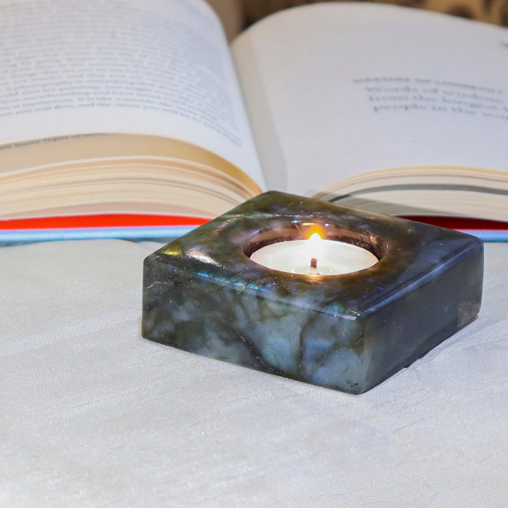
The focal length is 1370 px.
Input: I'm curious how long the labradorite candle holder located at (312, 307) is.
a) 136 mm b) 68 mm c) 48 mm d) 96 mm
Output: d)
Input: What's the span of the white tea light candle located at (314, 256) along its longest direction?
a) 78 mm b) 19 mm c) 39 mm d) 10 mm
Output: c)
